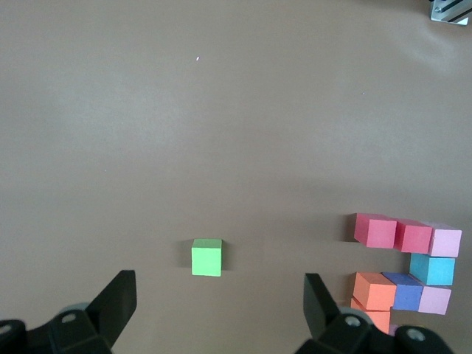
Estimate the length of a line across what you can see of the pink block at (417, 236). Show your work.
Physical size ≈ 6.9 cm
Edges: (395, 234), (430, 238)
Apparent size = √((430 − 395)² + (238 − 234)²) = 35 px
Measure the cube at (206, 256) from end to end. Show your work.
Physical size ≈ 7.5 cm
Edges: (206, 239), (206, 275)
Apparent size = 275 − 239 = 36 px
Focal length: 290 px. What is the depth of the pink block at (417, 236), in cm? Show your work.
Depth = focal length × physical size / apparent size = 290 × 6.9 / 35 = 57.2 cm
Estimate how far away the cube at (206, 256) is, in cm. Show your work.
Depth = focal length × physical size / apparent size = 290 × 7.5 / 36 = 60.4 cm
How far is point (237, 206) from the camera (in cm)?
63.2
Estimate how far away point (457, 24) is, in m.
0.607
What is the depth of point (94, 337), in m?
0.088
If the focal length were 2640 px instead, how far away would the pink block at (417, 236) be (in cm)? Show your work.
Depth = focal length × physical size / apparent size = 2640 × 6.9 / 35 = 520.5 cm
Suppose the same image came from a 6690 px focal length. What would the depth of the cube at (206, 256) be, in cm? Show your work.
Depth = focal length × physical size / apparent size = 6690 × 7.5 / 36 = 1393.8 cm
